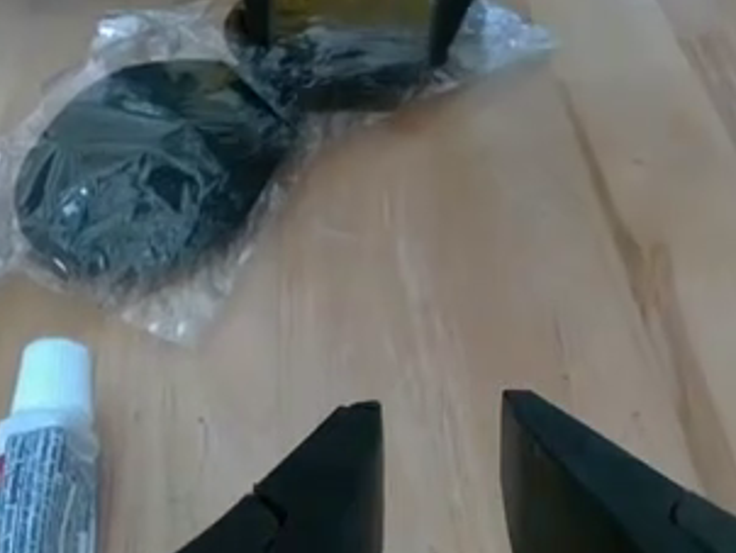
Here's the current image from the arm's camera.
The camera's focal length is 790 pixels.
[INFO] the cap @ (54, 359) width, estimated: 0.6 inches
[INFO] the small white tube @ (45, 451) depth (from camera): 6.2 inches
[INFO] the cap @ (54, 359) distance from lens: 7.0 inches
